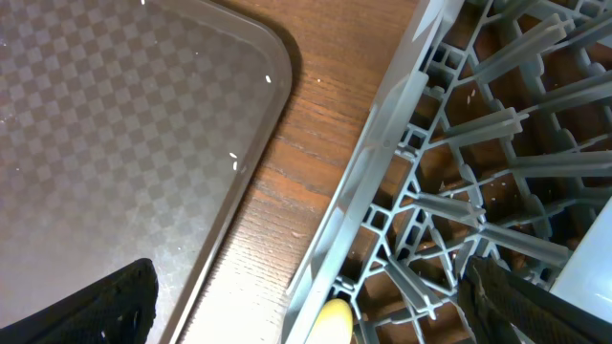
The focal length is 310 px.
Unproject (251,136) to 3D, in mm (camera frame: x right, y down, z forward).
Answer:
(-42, -28, 255)

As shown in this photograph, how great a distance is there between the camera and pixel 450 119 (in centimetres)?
24.5

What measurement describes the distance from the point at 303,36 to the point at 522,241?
0.214m

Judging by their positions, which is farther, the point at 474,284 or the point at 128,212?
the point at 128,212

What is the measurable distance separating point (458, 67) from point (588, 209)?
139 millimetres

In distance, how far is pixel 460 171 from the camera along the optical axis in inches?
9.09

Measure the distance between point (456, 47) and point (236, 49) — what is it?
175mm

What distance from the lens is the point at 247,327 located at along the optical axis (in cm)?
25.5

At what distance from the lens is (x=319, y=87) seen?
0.836 ft

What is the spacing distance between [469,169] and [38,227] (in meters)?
0.352

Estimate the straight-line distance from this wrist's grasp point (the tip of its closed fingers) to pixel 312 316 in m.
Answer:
0.069

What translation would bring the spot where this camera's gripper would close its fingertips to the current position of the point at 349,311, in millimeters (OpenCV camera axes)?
(34, 68, 131)

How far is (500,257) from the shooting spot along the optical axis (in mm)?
231

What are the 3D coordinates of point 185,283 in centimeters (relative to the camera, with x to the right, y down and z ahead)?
(-9.8, 9.3, 25.6)

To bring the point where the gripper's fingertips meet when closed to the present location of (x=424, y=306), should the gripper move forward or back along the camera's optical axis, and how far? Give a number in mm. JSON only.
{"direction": "forward", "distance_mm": 59}

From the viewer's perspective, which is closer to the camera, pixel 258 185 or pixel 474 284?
pixel 474 284

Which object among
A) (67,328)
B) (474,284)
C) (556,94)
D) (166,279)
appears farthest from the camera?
(166,279)

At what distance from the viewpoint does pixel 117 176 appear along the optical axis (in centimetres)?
26.0

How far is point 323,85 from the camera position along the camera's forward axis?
255mm

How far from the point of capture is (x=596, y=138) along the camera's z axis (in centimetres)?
22.3

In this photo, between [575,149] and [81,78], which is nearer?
[575,149]

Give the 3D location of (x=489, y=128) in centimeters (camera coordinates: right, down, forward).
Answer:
(10.3, -2.3, 17.1)

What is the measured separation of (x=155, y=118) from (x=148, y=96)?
20mm

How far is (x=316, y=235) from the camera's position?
248mm

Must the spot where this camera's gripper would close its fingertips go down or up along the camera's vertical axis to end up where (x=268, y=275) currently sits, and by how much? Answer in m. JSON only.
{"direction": "down", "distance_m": 0.052}

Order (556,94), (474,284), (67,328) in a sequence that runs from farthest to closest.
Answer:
(556,94) > (474,284) > (67,328)

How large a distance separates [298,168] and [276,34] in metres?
0.112
